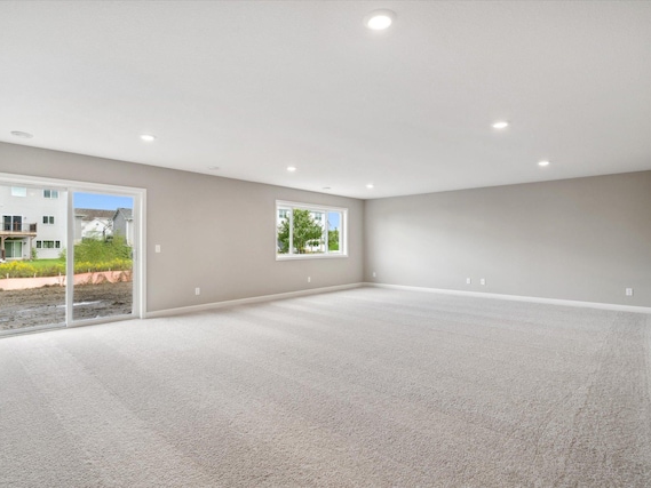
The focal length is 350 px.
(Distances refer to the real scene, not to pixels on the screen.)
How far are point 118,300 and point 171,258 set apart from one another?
977 millimetres

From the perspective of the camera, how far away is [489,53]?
2356 mm

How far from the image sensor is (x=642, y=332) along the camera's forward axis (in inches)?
189

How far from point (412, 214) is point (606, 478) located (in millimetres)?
7361

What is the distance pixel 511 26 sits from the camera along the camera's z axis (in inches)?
81.5

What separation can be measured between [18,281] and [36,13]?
3.95 m

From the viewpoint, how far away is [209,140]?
169 inches

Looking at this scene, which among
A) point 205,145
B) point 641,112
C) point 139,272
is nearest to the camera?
point 641,112

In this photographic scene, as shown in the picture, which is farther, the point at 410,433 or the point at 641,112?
the point at 641,112

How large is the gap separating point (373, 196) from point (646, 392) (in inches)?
271

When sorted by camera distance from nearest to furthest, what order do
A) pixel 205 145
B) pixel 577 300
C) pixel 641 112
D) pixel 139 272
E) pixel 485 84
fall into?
1. pixel 485 84
2. pixel 641 112
3. pixel 205 145
4. pixel 139 272
5. pixel 577 300

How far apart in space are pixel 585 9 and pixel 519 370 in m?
2.87

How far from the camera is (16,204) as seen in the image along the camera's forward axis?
4544mm

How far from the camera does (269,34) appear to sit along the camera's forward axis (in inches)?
84.6

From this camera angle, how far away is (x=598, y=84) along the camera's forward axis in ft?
9.21

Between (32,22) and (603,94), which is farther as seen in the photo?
(603,94)

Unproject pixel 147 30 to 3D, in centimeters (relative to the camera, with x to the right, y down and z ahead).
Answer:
(-106, -127, 209)

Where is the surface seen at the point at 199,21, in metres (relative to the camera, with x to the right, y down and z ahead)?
(-0.72, -1.27, 2.01)

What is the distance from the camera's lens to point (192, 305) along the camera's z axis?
6.10 meters

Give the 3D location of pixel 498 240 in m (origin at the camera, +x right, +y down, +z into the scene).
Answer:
(3.66, -0.07, 7.61)

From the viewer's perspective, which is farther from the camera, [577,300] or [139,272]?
[577,300]

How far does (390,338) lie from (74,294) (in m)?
4.41

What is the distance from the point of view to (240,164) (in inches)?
218
